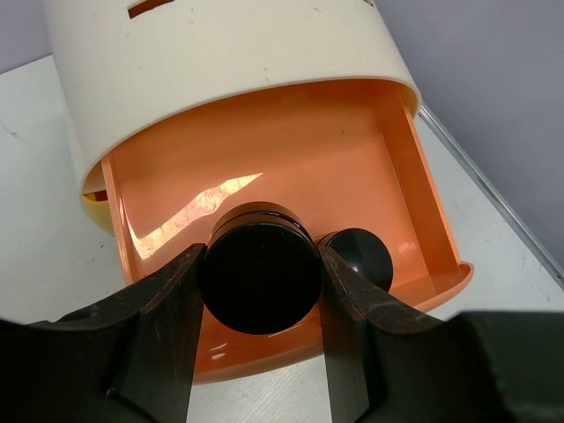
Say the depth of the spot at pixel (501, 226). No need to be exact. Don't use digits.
Forty-nine centimetres
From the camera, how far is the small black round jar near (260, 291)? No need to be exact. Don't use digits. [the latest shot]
Thirteen centimetres
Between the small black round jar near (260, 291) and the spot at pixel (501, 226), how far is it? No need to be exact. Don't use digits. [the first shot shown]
Forty-nine centimetres
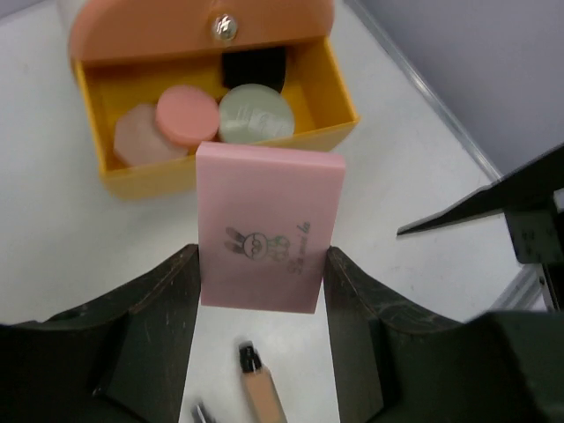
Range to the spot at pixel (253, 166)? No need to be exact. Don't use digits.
Twelve centimetres
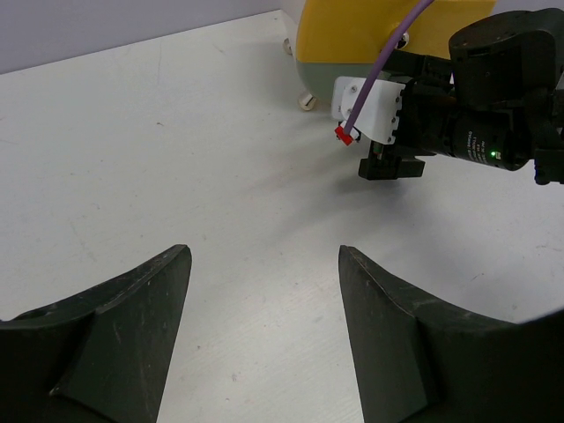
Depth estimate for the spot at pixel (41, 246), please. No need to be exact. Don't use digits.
Thirty-seven centimetres
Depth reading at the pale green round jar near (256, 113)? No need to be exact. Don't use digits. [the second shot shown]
Thirty-four centimetres
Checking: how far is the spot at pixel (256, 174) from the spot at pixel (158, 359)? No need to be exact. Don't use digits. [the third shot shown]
Thirty-five centimetres
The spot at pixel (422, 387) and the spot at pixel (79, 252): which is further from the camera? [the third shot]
The spot at pixel (79, 252)
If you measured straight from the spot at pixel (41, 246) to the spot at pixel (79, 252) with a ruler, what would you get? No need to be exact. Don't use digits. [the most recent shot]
Four centimetres
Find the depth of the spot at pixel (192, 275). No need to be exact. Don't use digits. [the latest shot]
Thirty-seven centimetres
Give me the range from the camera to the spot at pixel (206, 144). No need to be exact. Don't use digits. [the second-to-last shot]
Twelve centimetres
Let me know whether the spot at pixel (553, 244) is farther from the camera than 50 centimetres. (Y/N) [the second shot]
N
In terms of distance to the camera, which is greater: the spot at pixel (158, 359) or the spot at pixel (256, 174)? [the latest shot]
The spot at pixel (256, 174)
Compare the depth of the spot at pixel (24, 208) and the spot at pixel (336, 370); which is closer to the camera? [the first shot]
The spot at pixel (336, 370)
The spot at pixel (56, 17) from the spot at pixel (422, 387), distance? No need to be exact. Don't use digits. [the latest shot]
Fifty-eight centimetres
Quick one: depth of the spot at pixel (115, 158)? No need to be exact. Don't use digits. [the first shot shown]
Nineteen centimetres
